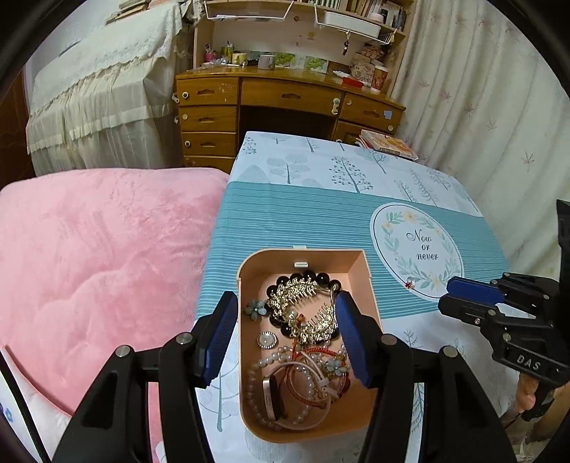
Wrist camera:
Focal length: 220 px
1. Between pixel [118, 243] and pixel [234, 97], which is nearer the lens?
1. pixel [118, 243] 2. pixel [234, 97]
1
2. Between pixel [337, 80] and pixel [441, 138], which is nearer the lens?
1. pixel [441, 138] 2. pixel [337, 80]
1
3. Between pixel [214, 254] and pixel [153, 203], which is nearer the lens?
1. pixel [214, 254] 2. pixel [153, 203]
1
4. How far does the camera sit from pixel [322, 244]?
1. 21 inches 2. 11 inches 3. 4 inches 4. 6 inches
2
